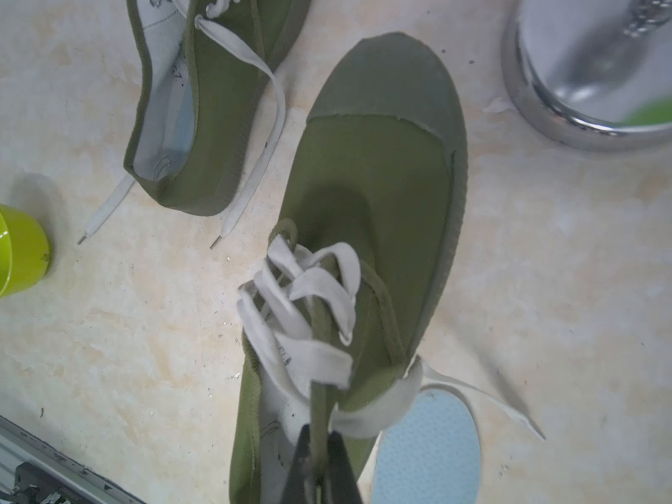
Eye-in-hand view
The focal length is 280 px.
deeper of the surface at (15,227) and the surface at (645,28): surface at (15,227)
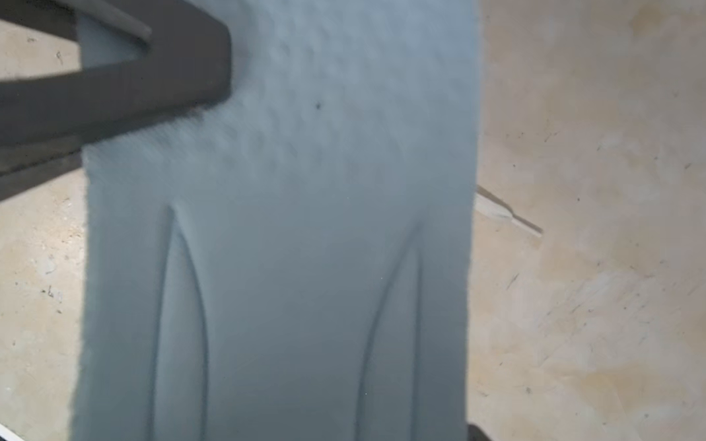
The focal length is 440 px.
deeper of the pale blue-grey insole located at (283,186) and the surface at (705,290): surface at (705,290)
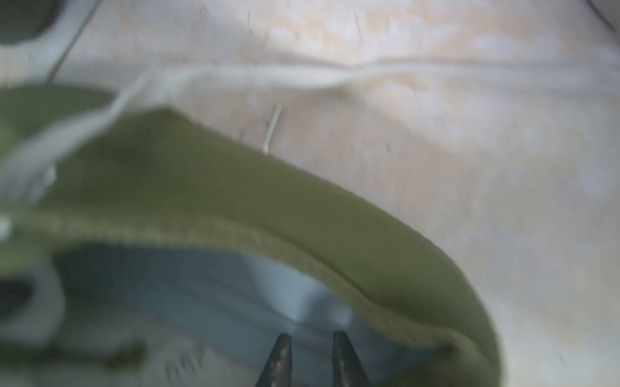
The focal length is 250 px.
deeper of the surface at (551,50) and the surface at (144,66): surface at (144,66)
